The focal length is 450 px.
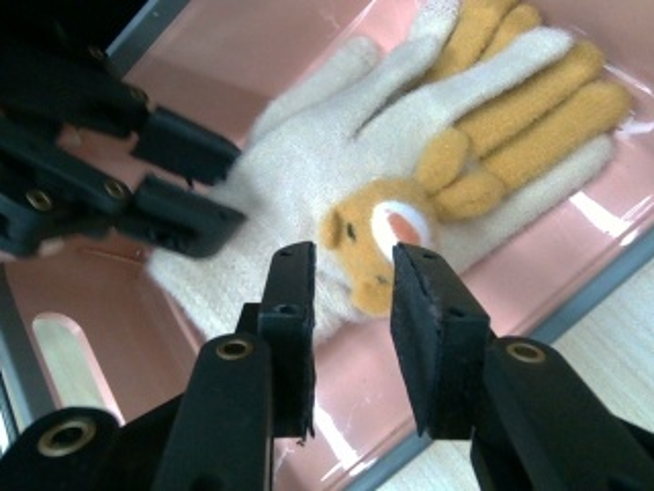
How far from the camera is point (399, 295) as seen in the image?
0.10 meters

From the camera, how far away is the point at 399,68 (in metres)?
0.19

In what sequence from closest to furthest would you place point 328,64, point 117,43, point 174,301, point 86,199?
point 86,199, point 117,43, point 328,64, point 174,301

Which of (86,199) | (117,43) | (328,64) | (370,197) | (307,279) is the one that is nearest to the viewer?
(307,279)

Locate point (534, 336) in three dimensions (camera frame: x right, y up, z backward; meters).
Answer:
(0.047, -0.021, -0.103)

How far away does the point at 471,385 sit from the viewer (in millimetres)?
76

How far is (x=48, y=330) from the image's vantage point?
196 mm

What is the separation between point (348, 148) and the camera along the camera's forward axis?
0.18m

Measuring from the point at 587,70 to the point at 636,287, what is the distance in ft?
0.28

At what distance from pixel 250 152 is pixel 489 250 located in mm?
107

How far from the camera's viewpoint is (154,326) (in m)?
0.24

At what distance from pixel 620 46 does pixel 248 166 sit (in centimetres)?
15.5

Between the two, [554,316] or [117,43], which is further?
[117,43]

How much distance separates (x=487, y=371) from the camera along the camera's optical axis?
0.07 m

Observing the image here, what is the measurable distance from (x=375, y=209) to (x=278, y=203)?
4.2 centimetres

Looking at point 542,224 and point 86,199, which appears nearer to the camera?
point 86,199

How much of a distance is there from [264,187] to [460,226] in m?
0.08

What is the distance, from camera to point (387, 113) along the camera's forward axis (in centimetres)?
18.8

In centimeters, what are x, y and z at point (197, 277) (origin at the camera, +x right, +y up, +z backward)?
(-5.2, -1.3, -17.6)

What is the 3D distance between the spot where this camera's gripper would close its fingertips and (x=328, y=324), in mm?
74

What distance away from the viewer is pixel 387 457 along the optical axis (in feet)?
0.36

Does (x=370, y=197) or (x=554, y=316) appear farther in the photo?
(x=370, y=197)

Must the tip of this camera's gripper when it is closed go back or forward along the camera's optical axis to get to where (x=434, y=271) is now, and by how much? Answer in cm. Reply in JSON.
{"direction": "back", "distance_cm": 2.2}

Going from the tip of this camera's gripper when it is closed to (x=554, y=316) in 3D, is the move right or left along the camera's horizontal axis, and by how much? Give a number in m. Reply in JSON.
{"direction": "right", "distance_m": 0.047}

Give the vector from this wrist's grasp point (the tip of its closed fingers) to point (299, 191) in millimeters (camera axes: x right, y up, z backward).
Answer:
(-16, 29, -68)

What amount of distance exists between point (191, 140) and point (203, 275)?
54mm

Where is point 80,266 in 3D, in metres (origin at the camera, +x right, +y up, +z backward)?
(-0.132, -0.011, -0.231)
